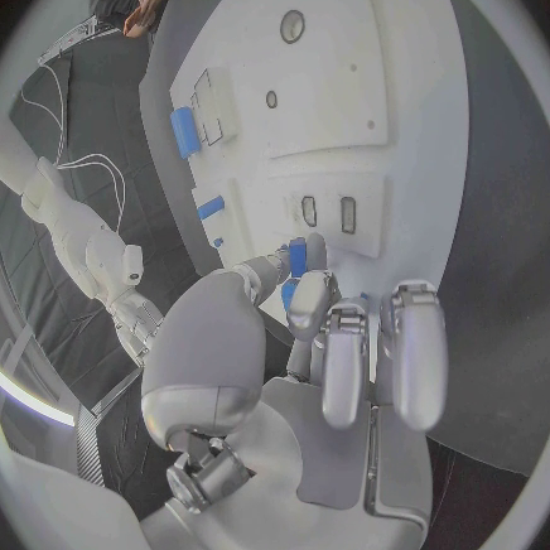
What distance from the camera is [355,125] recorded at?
0.284 ft

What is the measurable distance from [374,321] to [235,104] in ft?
0.769

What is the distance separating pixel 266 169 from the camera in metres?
0.168

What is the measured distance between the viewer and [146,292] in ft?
3.366

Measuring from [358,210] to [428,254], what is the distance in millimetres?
57

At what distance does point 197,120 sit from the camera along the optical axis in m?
0.199

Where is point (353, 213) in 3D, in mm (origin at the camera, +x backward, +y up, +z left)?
(-117, 37, -58)

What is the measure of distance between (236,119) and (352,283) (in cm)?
18.7

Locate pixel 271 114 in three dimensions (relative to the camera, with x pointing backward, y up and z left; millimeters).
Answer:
(-123, 110, 3)

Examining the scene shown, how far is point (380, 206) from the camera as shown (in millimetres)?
100

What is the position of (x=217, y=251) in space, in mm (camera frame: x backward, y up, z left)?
(-416, 47, 144)

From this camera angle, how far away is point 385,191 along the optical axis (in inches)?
3.87

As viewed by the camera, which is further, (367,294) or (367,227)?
(367,294)

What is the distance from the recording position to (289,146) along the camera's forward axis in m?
0.128

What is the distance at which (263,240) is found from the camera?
9.25 inches

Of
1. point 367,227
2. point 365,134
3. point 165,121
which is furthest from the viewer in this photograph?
point 165,121

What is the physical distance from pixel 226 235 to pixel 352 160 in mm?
226

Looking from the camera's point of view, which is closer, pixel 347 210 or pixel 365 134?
pixel 365 134

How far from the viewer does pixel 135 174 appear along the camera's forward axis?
77.7cm

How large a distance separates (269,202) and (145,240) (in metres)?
1.148

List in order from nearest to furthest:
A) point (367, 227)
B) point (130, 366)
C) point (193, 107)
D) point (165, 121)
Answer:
point (367, 227) → point (193, 107) → point (165, 121) → point (130, 366)

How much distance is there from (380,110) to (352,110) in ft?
0.058

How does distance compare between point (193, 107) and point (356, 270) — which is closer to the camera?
point (356, 270)
